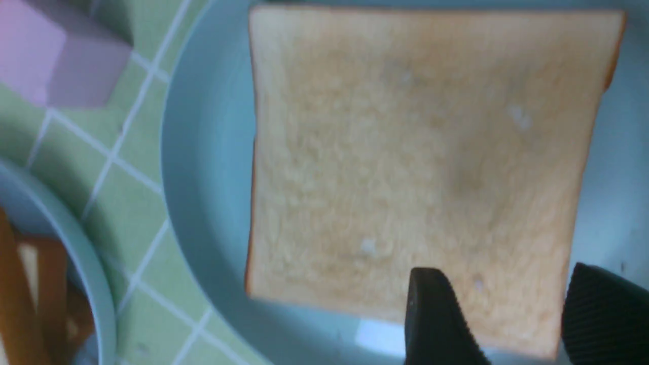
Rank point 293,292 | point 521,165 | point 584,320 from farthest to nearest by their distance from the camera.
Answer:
1. point 293,292
2. point 521,165
3. point 584,320

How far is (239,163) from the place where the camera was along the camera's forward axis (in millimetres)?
196

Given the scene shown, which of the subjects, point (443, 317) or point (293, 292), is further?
point (293, 292)

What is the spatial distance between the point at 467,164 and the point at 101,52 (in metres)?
0.16

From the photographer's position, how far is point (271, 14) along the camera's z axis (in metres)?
0.15

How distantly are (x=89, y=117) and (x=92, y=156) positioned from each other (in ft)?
0.06

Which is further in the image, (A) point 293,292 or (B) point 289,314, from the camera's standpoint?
(B) point 289,314

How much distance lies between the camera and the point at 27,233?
0.771 ft

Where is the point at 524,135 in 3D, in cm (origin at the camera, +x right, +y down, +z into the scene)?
(5.6, -1.5, 13.1)

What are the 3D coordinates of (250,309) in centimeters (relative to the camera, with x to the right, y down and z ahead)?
(-3.2, 5.1, 19.1)

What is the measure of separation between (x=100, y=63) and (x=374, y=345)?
0.17 metres

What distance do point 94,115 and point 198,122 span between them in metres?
0.07

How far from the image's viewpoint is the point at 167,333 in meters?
0.22

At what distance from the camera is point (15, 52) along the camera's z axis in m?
0.18

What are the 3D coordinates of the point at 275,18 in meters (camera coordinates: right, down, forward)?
(-0.017, -0.054, 0.148)

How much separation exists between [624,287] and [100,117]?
218 millimetres

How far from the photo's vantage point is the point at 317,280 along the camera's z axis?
158 millimetres

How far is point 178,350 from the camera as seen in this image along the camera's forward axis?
0.22 meters

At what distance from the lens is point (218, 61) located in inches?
7.26

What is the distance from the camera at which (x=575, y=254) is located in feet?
0.52

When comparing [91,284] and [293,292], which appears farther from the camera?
[91,284]

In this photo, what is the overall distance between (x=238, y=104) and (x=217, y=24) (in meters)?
0.03

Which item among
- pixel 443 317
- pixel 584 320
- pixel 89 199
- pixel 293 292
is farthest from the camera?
pixel 89 199
